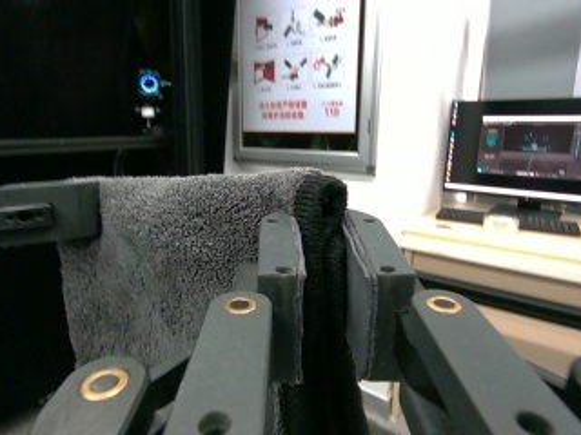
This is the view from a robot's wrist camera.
<question>From the camera's point of view, is pixel 86,296 or pixel 307,314 farther away?</question>
<answer>pixel 86,296</answer>
<question>What distance is pixel 120,17 from the camera at? A rough figure will do.</question>
<answer>1.2 meters</answer>
<question>Is pixel 334,62 farther from the camera than pixel 262,98, or is it the other way around?</question>
<answer>pixel 262,98</answer>
<question>what is distance of pixel 422,165 to the camera
A rough figure will do.</question>
<answer>1.4 meters</answer>
